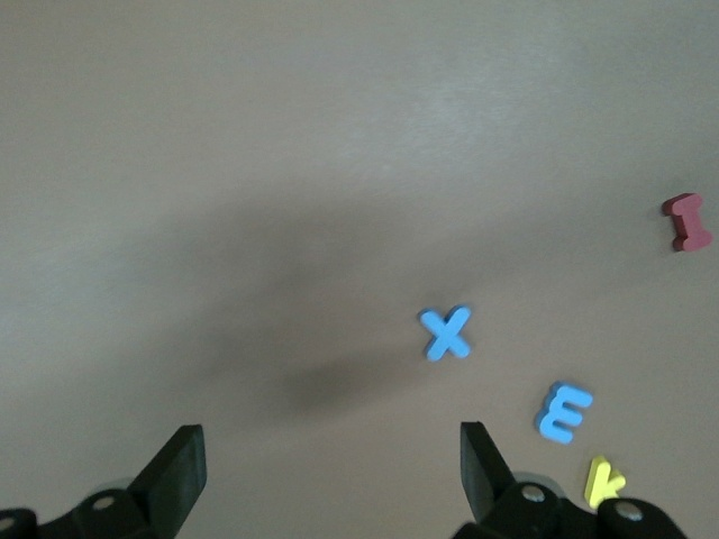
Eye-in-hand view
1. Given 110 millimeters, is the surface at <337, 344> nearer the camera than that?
No
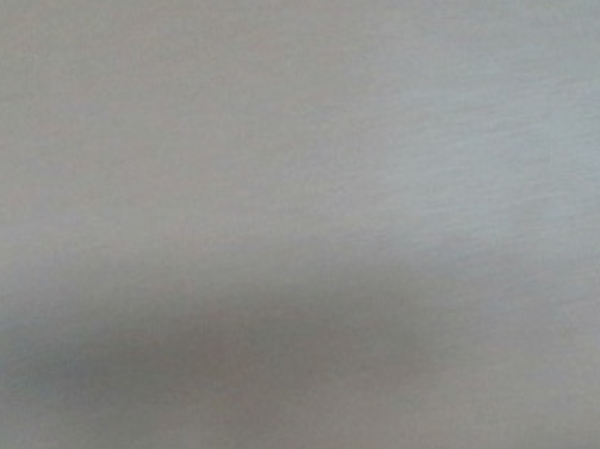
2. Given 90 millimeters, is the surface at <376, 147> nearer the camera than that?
No
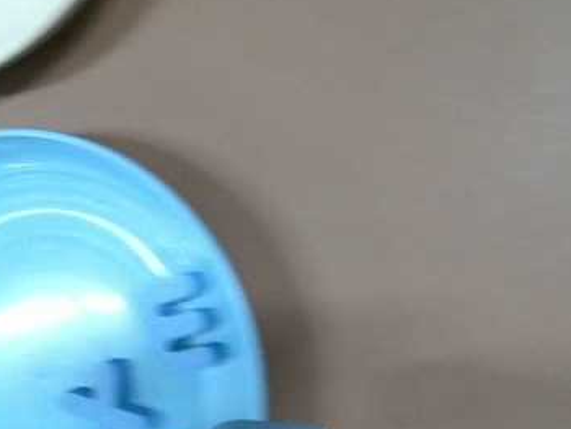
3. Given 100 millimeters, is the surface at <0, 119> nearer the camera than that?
No
